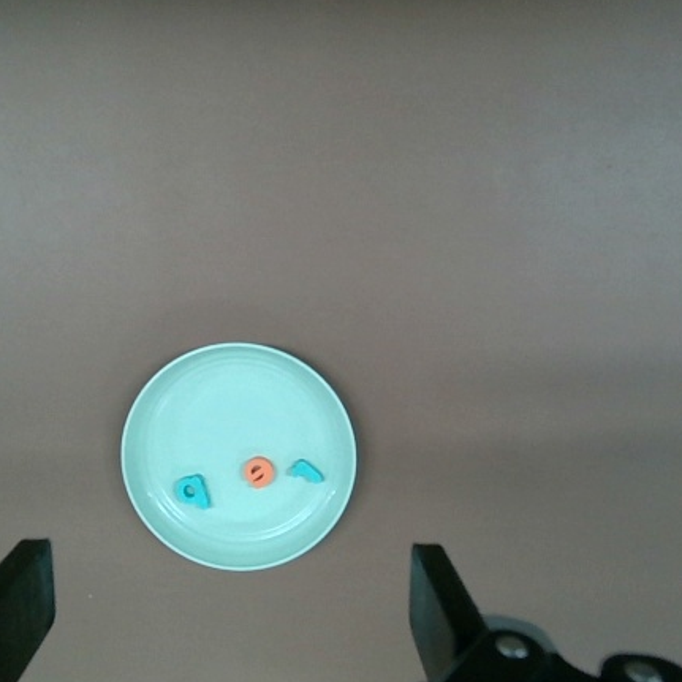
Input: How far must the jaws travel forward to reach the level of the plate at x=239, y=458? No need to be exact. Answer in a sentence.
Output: Only counting the approach direction, the plate at x=239, y=458 is forward of the fingertip plane by 36 centimeters.
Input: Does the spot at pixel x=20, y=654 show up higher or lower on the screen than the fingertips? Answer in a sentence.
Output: In the photo, the spot at pixel x=20, y=654 appears lower than the fingertips.
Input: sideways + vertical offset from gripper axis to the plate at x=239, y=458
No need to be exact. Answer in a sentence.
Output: It's 2 centimeters to the left and 9 centimeters down in the gripper's frame.
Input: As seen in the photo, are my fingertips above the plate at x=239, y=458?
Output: No.
